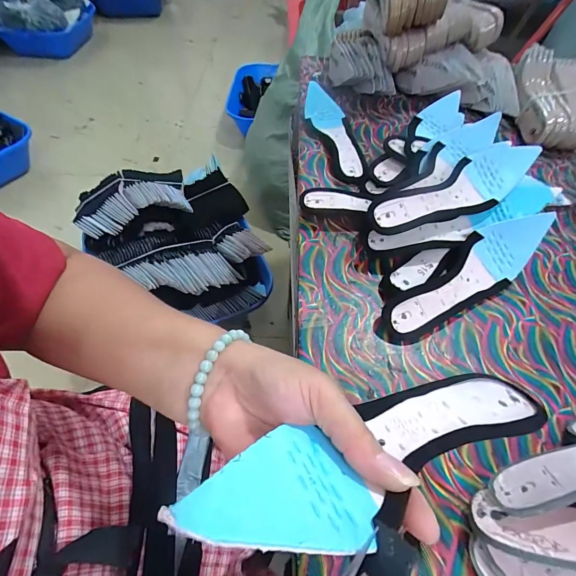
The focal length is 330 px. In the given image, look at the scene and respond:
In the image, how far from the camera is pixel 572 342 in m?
0.36

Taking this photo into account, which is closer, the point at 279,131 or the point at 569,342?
the point at 569,342

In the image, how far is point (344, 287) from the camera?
393mm

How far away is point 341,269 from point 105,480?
326 millimetres

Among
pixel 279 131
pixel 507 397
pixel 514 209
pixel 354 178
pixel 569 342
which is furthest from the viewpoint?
pixel 279 131

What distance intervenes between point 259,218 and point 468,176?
1.04 meters

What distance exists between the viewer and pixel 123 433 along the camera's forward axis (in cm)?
36.4

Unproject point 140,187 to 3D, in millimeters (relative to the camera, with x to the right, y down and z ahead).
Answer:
(-434, -297, 986)

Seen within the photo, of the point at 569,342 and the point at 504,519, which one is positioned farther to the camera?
the point at 569,342

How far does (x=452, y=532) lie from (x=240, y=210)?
3.462 ft

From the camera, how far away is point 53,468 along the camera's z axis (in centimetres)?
28.4

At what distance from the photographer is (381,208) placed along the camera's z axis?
394mm

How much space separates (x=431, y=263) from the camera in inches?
15.95

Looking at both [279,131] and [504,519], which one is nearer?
[504,519]

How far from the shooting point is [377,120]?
24.65 inches

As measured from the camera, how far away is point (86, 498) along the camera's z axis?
287 mm

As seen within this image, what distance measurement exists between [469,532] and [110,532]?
0.911ft

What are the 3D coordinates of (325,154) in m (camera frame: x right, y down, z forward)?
(0.061, -0.217, 0.545)

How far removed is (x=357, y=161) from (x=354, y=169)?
0.063ft

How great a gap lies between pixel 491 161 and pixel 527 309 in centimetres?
19.1

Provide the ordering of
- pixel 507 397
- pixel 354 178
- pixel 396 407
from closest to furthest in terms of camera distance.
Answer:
pixel 396 407 → pixel 507 397 → pixel 354 178

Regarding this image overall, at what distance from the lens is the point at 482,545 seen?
0.819ft

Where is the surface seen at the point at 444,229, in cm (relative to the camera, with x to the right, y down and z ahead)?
(19.3, -7.3, 41.3)
